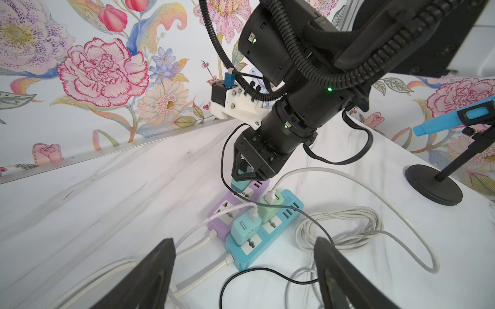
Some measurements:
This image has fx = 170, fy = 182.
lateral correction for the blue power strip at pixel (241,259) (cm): 0.6 to the left
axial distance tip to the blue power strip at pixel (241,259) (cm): 9.7
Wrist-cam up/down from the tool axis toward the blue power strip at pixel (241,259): down
